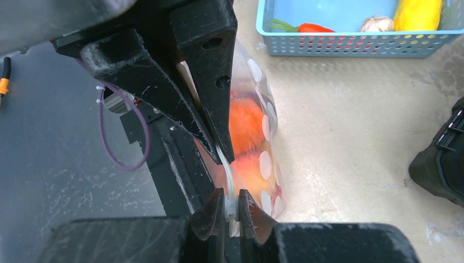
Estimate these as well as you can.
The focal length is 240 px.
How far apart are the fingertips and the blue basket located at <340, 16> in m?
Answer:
0.434m
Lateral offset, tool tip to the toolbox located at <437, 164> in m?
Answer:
Right: 0.232m
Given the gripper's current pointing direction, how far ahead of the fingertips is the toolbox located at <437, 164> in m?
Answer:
0.088m
